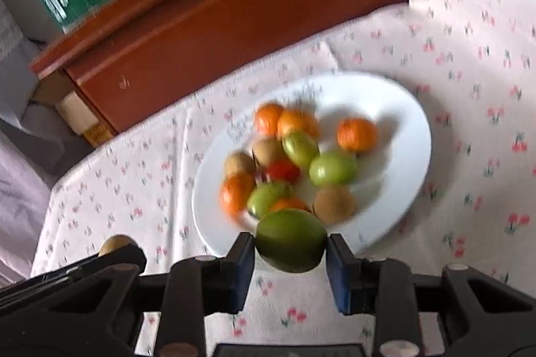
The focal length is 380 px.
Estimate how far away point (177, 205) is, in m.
0.347
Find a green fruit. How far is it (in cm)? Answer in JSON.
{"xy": [291, 238], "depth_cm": 13.4}
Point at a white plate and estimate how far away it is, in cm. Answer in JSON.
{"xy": [392, 172], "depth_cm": 25.9}
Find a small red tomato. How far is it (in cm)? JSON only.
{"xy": [280, 170], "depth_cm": 29.0}
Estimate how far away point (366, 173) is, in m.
0.271
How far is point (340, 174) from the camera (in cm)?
25.8
